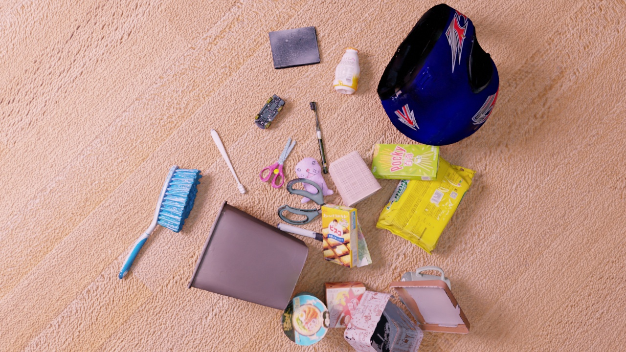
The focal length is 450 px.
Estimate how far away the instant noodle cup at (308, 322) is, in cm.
105.3
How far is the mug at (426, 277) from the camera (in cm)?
107.8
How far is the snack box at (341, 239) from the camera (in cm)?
106.8
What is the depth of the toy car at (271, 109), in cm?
111.5
